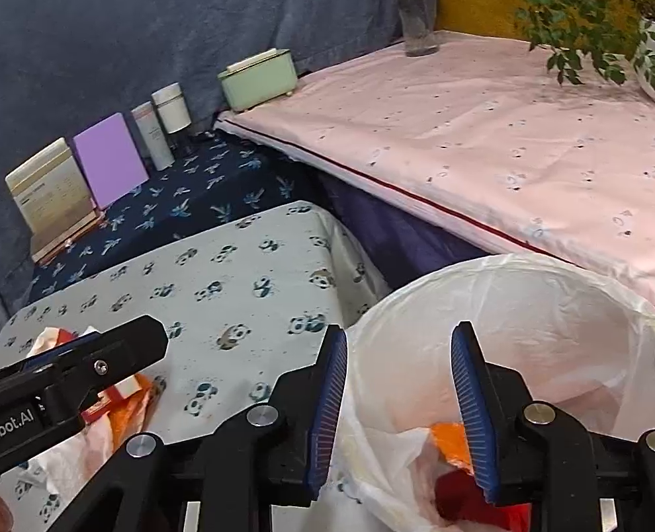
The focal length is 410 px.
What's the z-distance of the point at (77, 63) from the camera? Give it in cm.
84.0 cm, roughly.
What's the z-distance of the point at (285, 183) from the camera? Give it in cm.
91.0 cm, roughly.
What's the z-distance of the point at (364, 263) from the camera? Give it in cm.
64.5 cm, roughly.
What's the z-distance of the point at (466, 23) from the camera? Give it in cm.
99.7 cm, roughly.
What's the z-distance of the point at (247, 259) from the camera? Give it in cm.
49.4 cm, roughly.
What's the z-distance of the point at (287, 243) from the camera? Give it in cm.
49.8 cm, roughly.
